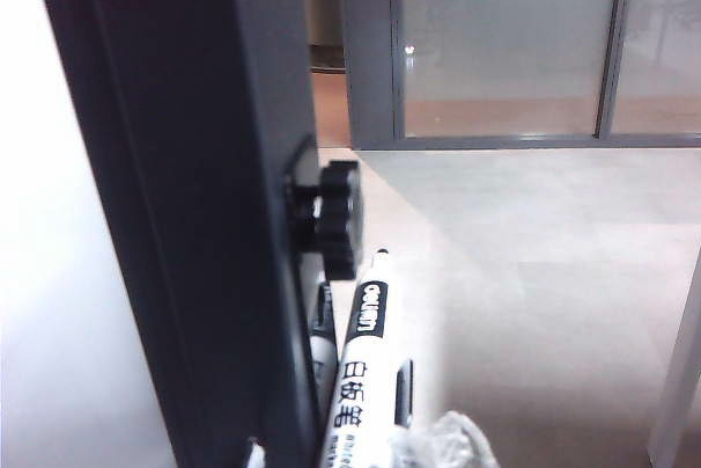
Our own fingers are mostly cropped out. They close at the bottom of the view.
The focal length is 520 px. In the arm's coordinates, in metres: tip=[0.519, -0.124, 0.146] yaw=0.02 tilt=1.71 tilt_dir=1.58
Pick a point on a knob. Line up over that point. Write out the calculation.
Knob: pixel (330, 218)
Where the gripper would land: (327, 445)
Gap right in the image ~ 0.003 m
Gap up in the image ~ 0.008 m
Image right, in the arm's axes = (cos(yaw), sin(yaw)) = (cos(0.02), sin(0.02)) = (1.000, 0.020)
Image up, in the arm's axes = (-sin(yaw), cos(yaw)) = (-0.020, 1.000)
Move = gap right * image right + gap up * image up = 0.003 * (1.000, 0.020) + 0.008 * (-0.020, 1.000) = (0.003, 0.008) m
New position = tip + move = (0.519, -0.124) + (0.003, 0.008) = (0.522, -0.116) m
Length of the move = sqrt(0.003**2 + 0.008**2) = 0.009 m
Lined up before moving (within 0.02 m)? 0.009 < 0.02, so yes
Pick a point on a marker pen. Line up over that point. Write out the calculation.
Marker pen: pixel (356, 399)
Where the gripper would land: (327, 445)
Gap right in the image ~ 0.004 m
Gap up in the image ~ 0.014 m
Image right, in the arm's axes = (cos(yaw), sin(yaw)) = (cos(0.02), sin(0.02)) = (1.000, 0.020)
Image up, in the arm's axes = (-sin(yaw), cos(yaw)) = (-0.020, 1.000)
Move = gap right * image right + gap up * image up = 0.004 * (1.000, 0.020) + 0.014 * (-0.020, 1.000) = (0.004, 0.014) m
New position = tip + move = (0.519, -0.124) + (0.004, 0.014) = (0.523, -0.110) m
Length of the move = sqrt(0.004**2 + 0.014**2) = 0.015 m
Lined up before moving (within 0.02 m)? 0.015 < 0.02, so yes
